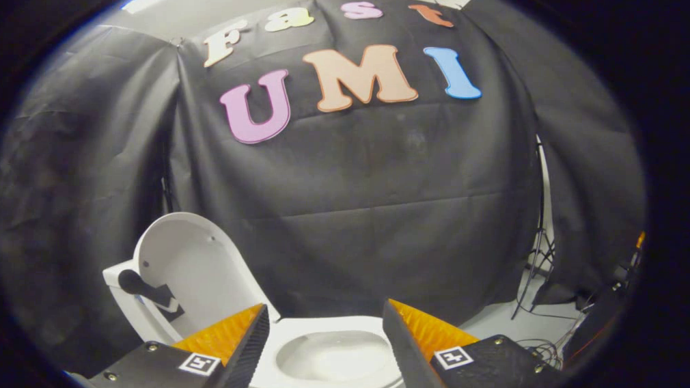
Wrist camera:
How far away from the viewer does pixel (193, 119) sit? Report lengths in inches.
approx. 30.6 in

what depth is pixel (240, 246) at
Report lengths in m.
approx. 0.802 m

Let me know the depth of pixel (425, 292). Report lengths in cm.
approx. 70.4 cm

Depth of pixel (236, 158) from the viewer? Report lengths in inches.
approx. 31.6 in

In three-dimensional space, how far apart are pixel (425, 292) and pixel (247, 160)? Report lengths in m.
approx. 0.878 m

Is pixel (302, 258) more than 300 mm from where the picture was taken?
yep

